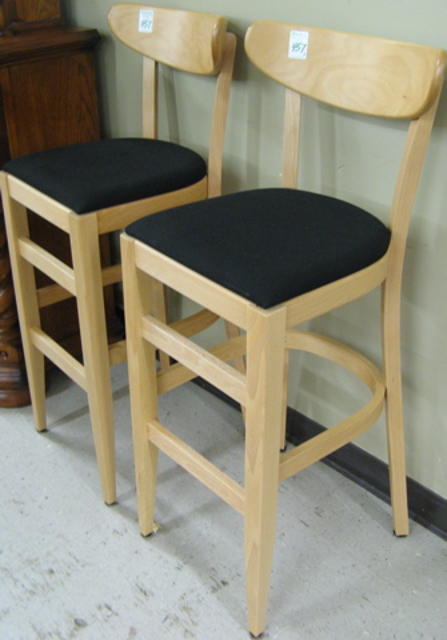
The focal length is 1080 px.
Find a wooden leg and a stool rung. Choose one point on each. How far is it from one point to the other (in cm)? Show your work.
Wooden leg: at (263, 452), depth ≈ 200.7 cm
Stool rung: at (195, 359), depth ≈ 209.9 cm
Difference across the image ≈ 21.4 cm
Depth difference = 209.9 − 200.7 = 9.2 cm
Distance = √(difference across the image² + depth difference²) = √(21.4² + 9.2²) = 23.3 cm
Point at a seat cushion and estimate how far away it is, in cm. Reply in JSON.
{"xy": [267, 240], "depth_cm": 203.1}
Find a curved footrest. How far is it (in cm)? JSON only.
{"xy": [346, 424], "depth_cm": 219.9}
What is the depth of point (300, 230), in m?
2.077
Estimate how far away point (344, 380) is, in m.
2.580
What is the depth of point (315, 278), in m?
1.962
